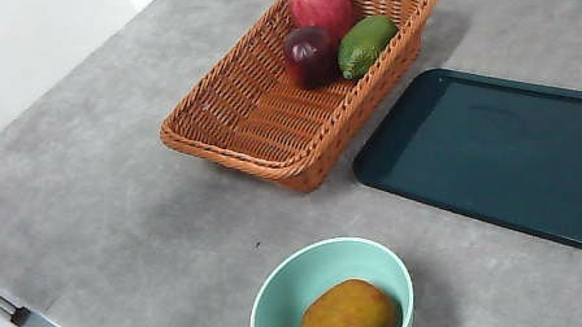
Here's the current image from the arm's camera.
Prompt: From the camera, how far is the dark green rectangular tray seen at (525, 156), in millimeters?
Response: 517

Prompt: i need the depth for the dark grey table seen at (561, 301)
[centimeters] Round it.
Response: 43

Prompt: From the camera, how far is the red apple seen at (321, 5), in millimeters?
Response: 636

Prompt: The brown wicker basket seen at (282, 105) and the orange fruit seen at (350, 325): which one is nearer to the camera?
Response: orange fruit

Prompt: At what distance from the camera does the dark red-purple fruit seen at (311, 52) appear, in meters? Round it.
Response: 0.60

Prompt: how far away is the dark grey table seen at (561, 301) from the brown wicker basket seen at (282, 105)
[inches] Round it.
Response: 15

